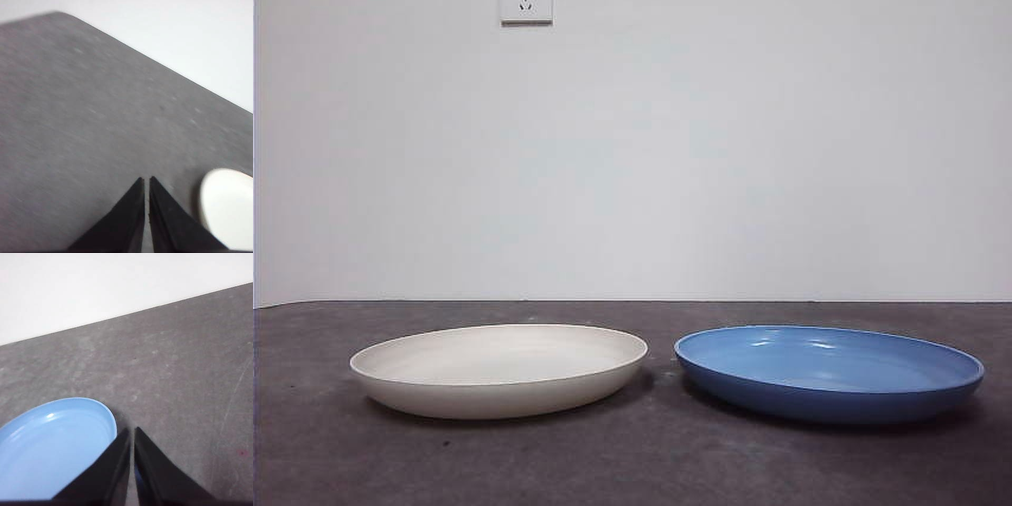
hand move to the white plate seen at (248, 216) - right: 14.0 cm, down: 16.3 cm, forward: 16.5 cm
